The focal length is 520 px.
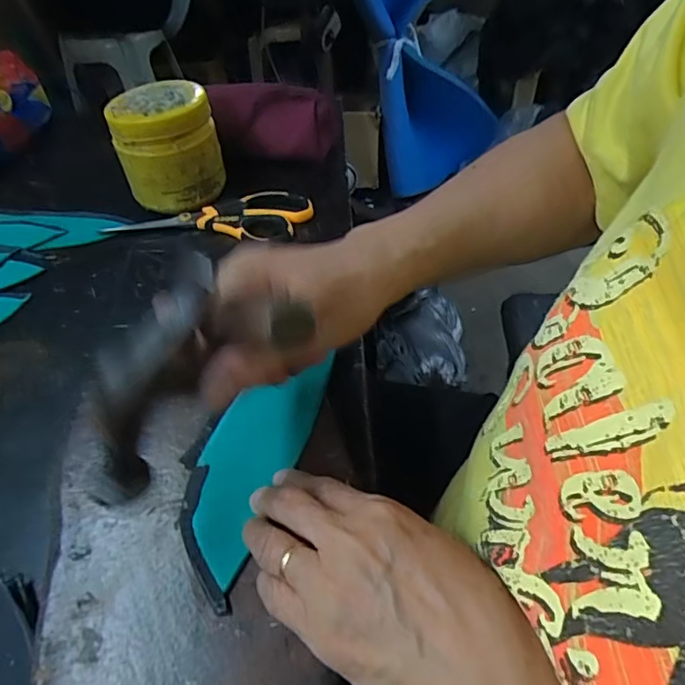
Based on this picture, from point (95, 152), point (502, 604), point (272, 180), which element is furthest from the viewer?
point (95, 152)

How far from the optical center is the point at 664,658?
14.1 cm

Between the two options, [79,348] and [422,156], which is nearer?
[79,348]

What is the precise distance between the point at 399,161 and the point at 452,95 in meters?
0.267

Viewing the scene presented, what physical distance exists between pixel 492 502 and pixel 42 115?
2.285 feet

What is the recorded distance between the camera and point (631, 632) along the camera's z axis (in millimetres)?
152

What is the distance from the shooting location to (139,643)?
10.05 inches

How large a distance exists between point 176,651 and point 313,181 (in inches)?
17.28

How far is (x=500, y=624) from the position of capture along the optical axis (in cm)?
19.8

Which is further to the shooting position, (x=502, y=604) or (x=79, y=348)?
(x=79, y=348)

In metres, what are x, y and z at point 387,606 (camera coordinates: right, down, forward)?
(0.017, 0.103, 0.203)

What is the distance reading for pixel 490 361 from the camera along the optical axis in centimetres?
130.9

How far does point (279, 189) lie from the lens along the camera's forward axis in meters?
0.535

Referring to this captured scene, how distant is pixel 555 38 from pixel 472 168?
1372 millimetres

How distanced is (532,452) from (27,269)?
0.466m

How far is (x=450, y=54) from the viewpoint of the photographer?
5.437 ft

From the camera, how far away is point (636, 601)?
0.153 metres

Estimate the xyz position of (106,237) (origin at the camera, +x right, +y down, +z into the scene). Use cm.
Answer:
(-23.1, -10.3, 51.1)

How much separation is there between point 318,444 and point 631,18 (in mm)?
1506

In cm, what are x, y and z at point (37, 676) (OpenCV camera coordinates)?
(-14.4, 15.8, 24.7)

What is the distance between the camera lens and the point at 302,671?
0.244 m

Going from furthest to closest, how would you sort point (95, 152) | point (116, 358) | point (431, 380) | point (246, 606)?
point (431, 380) > point (95, 152) > point (116, 358) > point (246, 606)

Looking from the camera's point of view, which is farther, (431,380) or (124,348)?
(431,380)
